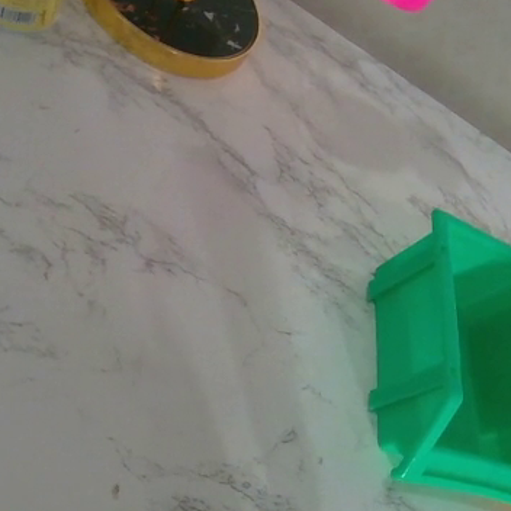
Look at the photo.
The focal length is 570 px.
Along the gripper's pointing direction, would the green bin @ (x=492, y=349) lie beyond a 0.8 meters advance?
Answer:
No
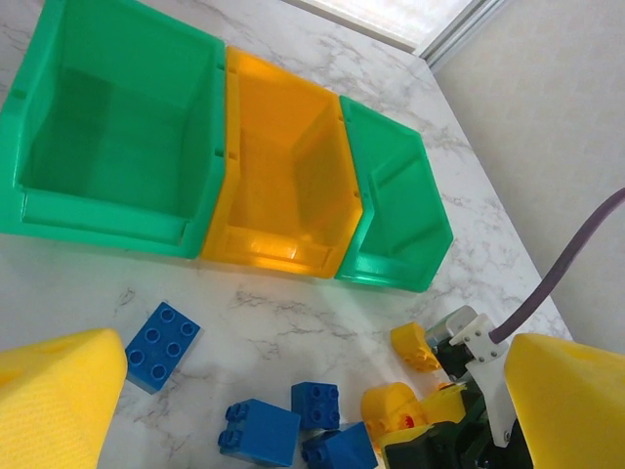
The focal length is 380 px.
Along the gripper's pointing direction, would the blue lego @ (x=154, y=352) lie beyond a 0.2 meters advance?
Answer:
No
